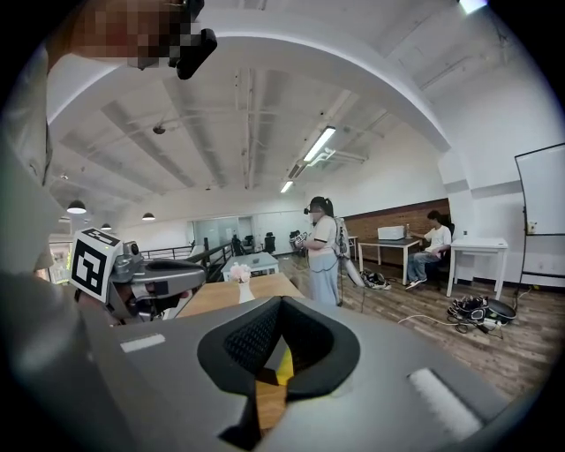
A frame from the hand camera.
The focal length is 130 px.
Which would the camera see as farther away: the surface at <329, 286> or the surface at <234, 274>? Answer: The surface at <329, 286>, it's more distant.
Quick one: depth of the surface at <211, 225>? Answer: The depth is 5.56m.
Could you check if the surface at <260, 126> is closer to the camera than 1m? Reply YES or NO. Answer: NO.
Of the surface at <378, 160> and the surface at <335, 177>, which is a longer way from the camera? Answer: The surface at <335, 177> is the farther one.
